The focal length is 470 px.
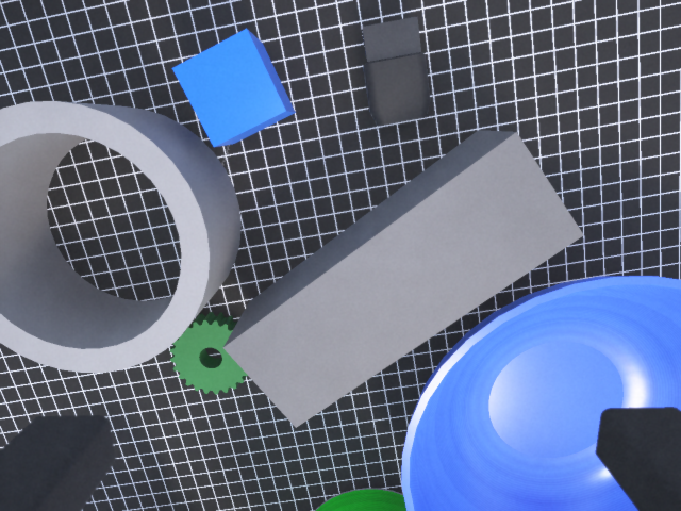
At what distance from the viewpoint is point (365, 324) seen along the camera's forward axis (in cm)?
16.7

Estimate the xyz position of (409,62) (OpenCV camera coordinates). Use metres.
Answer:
(0.025, -0.072, 0.173)

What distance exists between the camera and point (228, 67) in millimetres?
160

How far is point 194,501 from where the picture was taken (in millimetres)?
246

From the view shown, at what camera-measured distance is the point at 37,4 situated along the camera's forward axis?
0.183 meters

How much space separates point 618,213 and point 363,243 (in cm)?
11.9

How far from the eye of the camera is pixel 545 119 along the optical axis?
0.626 ft

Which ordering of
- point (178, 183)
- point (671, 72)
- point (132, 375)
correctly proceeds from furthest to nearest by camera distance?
point (132, 375)
point (671, 72)
point (178, 183)

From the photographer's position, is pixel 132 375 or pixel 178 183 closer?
pixel 178 183

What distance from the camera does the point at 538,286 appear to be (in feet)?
0.690

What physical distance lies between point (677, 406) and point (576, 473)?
2.23 inches

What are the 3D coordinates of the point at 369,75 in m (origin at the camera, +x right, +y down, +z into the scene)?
(0.011, -0.068, 0.175)

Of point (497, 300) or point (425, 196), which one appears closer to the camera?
point (425, 196)

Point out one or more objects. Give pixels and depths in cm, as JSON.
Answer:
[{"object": "plug", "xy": [395, 71], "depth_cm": 17.4}, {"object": "gear", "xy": [199, 359], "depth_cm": 21.3}, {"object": "bowl", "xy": [543, 397], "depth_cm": 22.1}, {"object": "cube", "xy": [234, 88], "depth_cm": 16.2}, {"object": "block", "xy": [401, 274], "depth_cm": 16.2}]

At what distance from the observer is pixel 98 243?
0.209 metres

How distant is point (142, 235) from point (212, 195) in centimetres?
5.7

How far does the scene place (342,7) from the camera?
0.594 feet

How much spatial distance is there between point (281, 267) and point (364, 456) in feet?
0.350
